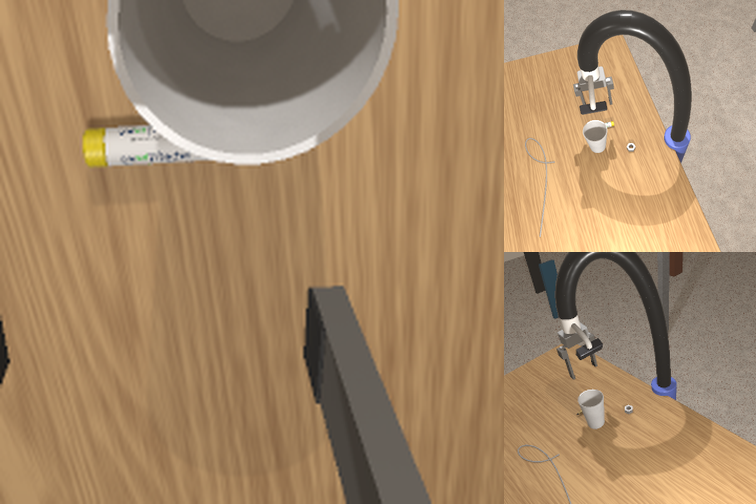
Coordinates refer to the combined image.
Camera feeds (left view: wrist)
<question>Please report the distance between the lens and the cup at 252,13. Roughly is fine.</question>
<answer>I'd say 274 mm.</answer>
<question>Please report the distance between the lens and the marker at 131,146. Roughly is fine.</question>
<answer>I'd say 286 mm.</answer>
<question>Please report the distance between the lens and the surface at 429,397. Roughly is fine.</question>
<answer>I'd say 385 mm.</answer>
